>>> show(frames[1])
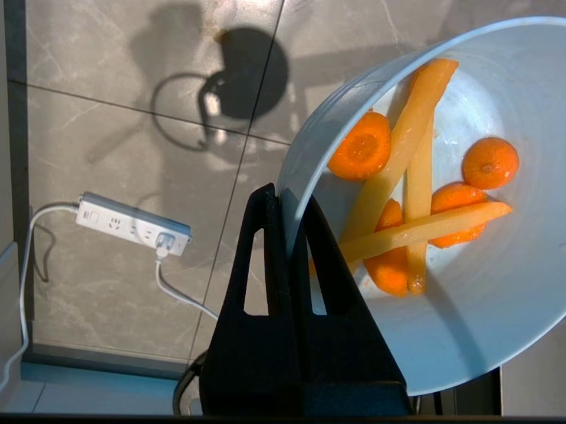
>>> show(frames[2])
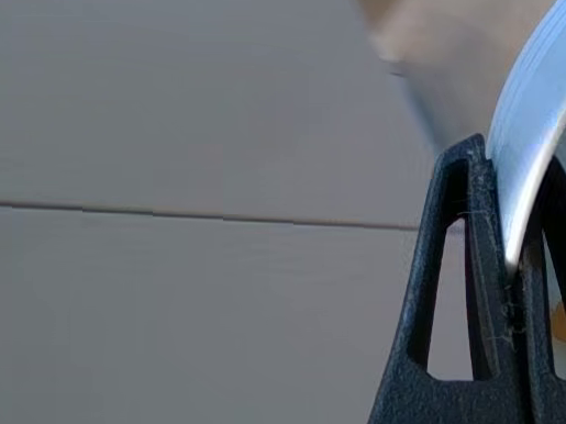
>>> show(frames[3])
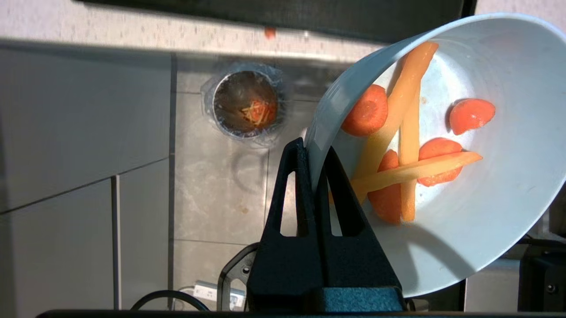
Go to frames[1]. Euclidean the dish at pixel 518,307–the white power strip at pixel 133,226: 26 in
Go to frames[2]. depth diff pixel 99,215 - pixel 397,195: -6 in
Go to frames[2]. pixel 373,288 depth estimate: 19 in
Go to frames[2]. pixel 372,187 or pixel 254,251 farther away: Pixel 372,187
